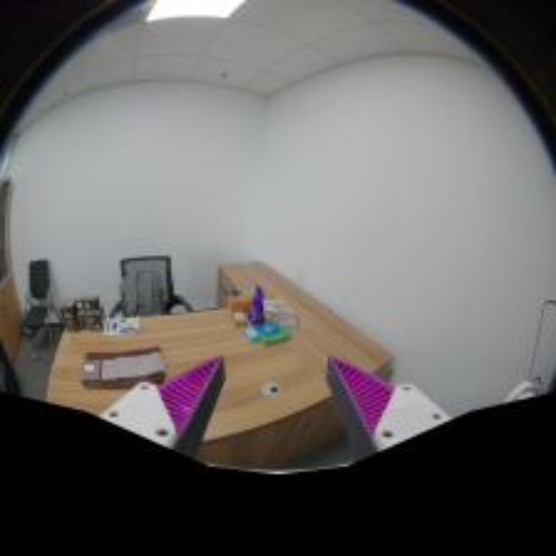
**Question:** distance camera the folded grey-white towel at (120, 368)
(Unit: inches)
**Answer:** 22.9 in

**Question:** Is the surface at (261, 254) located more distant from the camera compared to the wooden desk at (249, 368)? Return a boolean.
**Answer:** true

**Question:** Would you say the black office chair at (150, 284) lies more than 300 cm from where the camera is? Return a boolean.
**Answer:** false

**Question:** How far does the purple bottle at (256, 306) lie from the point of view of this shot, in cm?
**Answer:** 106.8 cm

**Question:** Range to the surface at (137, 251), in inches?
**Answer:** 68.7 in

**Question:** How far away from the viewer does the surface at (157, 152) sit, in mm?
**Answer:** 1519 mm

